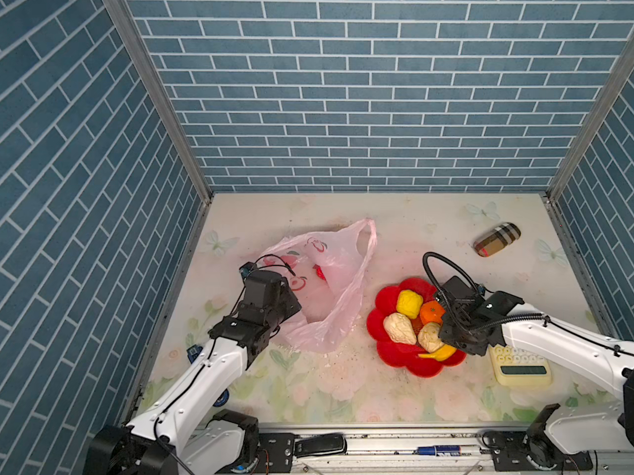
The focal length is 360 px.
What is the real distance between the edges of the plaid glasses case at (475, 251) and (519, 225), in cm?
17.1
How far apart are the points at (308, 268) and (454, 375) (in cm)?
47.2
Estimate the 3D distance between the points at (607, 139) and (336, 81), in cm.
76.1
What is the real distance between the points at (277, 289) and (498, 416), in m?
0.559
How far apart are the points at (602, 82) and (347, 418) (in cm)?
106.1
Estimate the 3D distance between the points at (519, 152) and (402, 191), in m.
0.388
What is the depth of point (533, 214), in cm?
120.7
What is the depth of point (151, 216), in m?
0.955
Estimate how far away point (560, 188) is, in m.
1.238
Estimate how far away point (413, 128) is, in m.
1.069
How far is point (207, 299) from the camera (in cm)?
98.0
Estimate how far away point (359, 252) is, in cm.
93.3
